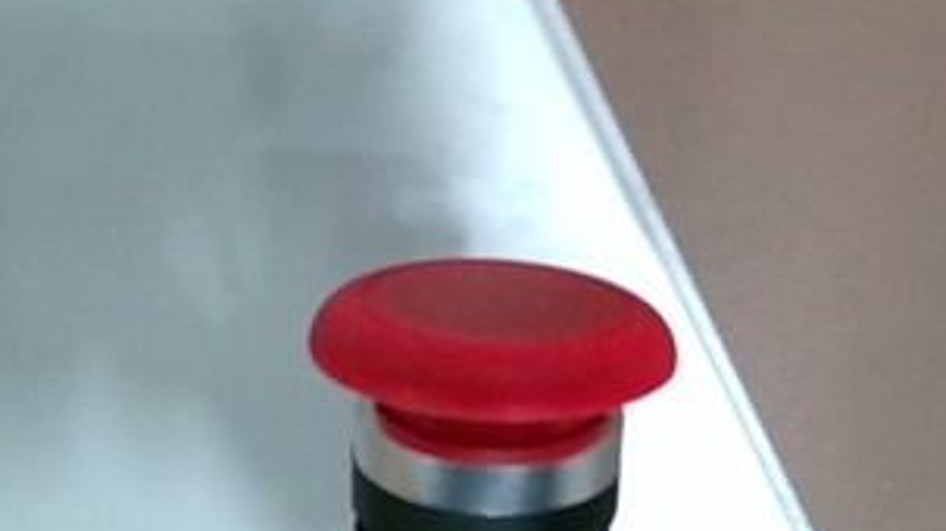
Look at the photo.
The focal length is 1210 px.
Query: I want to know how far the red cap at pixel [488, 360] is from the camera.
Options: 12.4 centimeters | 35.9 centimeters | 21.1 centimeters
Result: 12.4 centimeters
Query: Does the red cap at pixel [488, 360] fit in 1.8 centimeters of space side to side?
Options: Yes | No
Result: No
